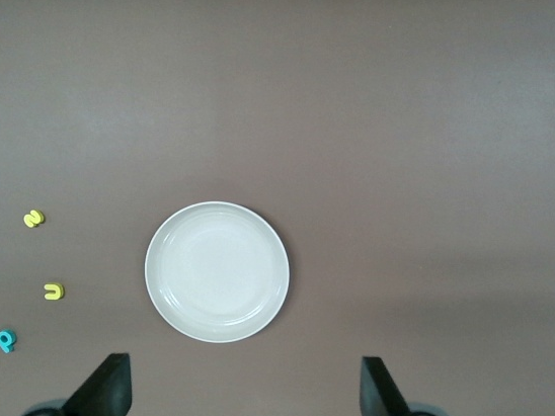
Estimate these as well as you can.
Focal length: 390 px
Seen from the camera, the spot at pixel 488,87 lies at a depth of 518 millimeters.
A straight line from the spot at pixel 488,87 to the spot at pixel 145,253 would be 519 millimeters long.
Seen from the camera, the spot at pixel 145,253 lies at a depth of 558 millimeters.
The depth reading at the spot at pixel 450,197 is 533 millimeters.
